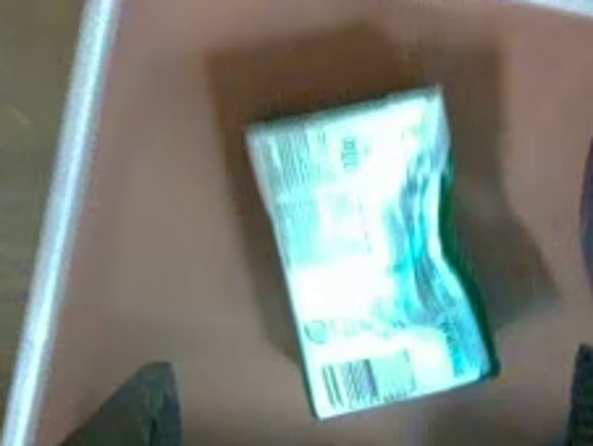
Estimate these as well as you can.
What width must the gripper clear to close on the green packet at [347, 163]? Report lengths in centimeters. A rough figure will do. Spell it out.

Five centimetres.

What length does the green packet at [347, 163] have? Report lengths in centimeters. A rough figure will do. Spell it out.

Nine centimetres.

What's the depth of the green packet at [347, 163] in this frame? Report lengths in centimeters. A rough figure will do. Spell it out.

Twenty-three centimetres.

